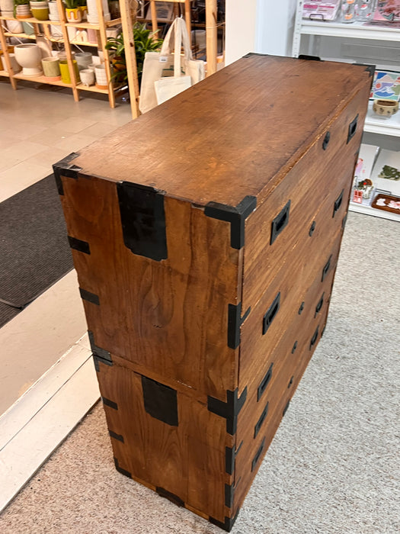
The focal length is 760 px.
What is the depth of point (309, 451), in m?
2.698
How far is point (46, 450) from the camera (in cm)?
269.3
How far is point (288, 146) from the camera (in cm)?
194.2
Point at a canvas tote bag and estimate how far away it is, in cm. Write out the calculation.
Position in the image: (169, 69)
Opposite edges: (145, 112), (185, 24)
Size in the image = √((185 - 145)² + (112 - 24)²) = 97 px
Real size ≈ 45.3 cm
Depth = focal length · real size / size in the image = 760 · 45.3 / 97 = 354.9 cm
